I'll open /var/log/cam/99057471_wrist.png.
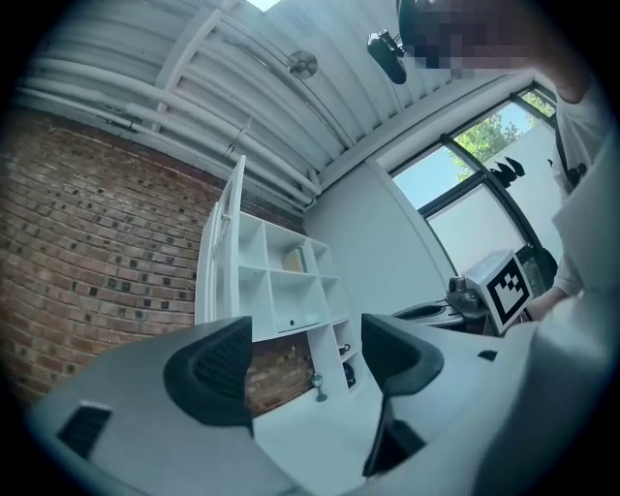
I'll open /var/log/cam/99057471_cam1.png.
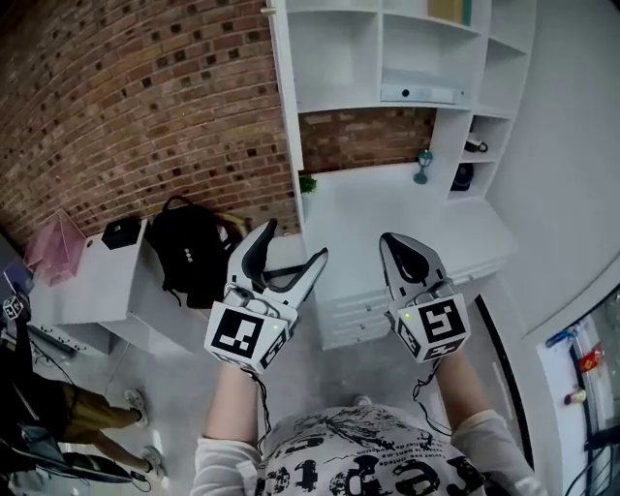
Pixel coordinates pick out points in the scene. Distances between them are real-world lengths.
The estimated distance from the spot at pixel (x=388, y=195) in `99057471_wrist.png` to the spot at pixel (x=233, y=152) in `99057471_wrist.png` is 1.51m.
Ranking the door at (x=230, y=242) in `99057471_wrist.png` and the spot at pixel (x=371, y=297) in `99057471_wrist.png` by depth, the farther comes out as the spot at pixel (x=371, y=297) in `99057471_wrist.png`.
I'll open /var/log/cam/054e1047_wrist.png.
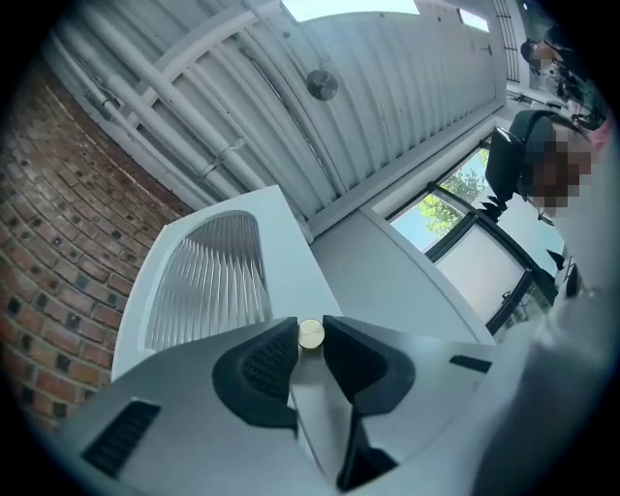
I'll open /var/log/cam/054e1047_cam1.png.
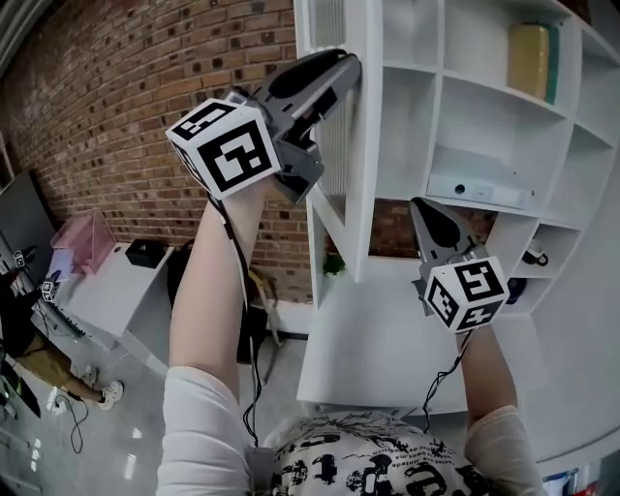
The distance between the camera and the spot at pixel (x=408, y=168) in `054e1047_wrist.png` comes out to 1.45m.
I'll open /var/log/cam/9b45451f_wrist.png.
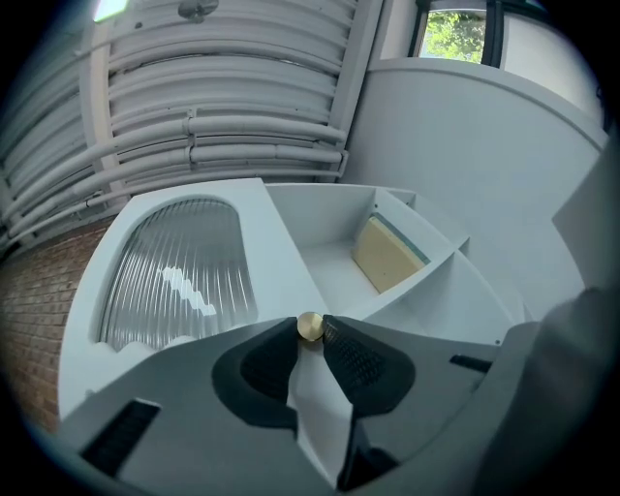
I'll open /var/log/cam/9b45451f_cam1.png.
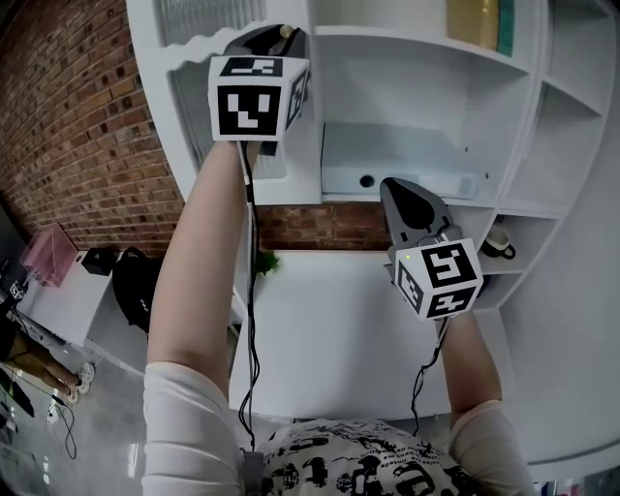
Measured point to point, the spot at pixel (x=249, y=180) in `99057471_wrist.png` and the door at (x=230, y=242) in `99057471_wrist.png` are 1.25m apart.
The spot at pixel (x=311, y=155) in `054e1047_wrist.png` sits 1.31m from the camera.
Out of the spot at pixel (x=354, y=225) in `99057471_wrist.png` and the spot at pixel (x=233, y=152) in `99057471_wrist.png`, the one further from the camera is the spot at pixel (x=354, y=225) in `99057471_wrist.png`.
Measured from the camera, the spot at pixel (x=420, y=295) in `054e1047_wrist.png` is 0.91m away.
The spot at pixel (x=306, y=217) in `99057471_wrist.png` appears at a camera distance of 2.06m.
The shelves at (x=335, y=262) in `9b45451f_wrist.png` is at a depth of 0.53m.
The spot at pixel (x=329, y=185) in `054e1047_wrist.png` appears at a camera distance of 1.61m.
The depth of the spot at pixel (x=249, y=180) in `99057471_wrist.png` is 1.33m.
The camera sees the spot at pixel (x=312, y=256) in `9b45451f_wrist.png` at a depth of 0.54m.
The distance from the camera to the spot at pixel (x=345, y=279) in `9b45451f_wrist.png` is 0.48m.
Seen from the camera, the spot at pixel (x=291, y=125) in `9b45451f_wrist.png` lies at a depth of 0.75m.
